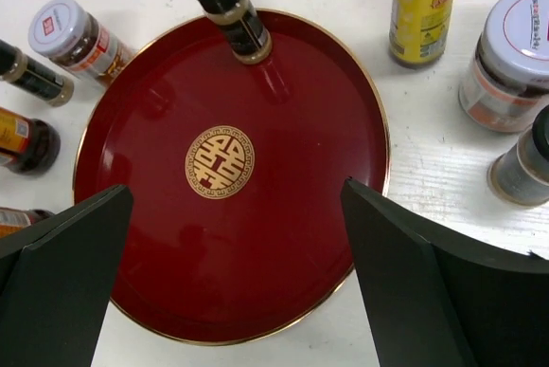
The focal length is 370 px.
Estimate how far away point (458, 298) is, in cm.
6.7
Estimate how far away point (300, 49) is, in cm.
35.6
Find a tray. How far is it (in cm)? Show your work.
Pixel: (322, 196)
Edge pixels: (129, 317), (332, 35)
Size in the image = √((332 - 129)² + (317 - 35)²) = 347 px
Physical size ≈ 29.5 cm
Distance from the camera = focal length · physical size / size in the image = 370 · 29.5 / 347 = 31.5 cm
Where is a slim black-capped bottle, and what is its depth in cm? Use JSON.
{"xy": [14, 68], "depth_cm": 38.4}
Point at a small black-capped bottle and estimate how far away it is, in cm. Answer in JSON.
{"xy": [525, 163], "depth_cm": 20.1}
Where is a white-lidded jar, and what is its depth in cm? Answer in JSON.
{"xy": [511, 54], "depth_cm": 20.4}
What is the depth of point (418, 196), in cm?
28.5
